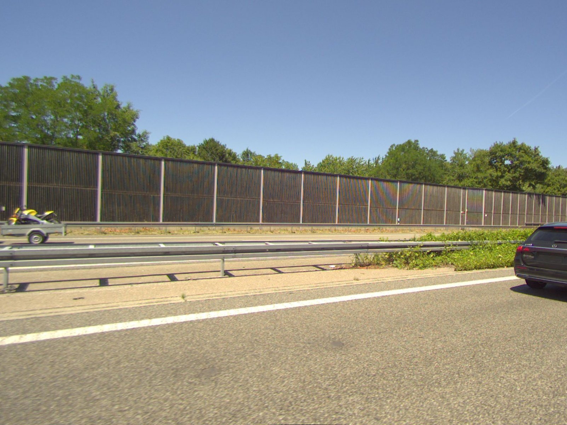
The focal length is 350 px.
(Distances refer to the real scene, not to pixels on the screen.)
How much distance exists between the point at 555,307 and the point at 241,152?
187 ft

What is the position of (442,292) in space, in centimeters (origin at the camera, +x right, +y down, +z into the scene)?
(311, 152, 663)

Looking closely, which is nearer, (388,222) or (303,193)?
(303,193)

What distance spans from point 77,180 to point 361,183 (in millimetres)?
24368

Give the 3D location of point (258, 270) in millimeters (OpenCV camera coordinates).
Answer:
(-617, 1417, 8945)

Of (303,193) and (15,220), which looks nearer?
(15,220)

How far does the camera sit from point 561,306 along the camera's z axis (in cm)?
502

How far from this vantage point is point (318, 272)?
8644 mm

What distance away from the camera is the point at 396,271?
9025 mm

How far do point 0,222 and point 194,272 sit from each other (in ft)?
35.9

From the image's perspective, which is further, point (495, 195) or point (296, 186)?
point (495, 195)

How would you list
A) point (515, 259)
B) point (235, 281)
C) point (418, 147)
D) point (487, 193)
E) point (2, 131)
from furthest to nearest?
point (418, 147) → point (487, 193) → point (2, 131) → point (235, 281) → point (515, 259)

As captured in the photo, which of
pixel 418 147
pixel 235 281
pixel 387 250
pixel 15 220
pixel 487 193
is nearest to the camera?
pixel 235 281

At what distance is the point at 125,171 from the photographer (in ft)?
84.5

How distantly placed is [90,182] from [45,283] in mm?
19793

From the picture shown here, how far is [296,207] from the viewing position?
105ft

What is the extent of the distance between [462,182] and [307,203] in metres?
25.2

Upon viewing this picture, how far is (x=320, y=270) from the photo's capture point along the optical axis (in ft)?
29.5

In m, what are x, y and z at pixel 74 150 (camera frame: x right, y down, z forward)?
(-13.84, -3.97, 24.37)

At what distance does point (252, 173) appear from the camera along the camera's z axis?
98.8 ft

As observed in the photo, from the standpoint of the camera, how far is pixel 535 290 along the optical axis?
4776 mm

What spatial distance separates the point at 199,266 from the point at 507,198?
161 ft

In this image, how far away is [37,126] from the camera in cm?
2896
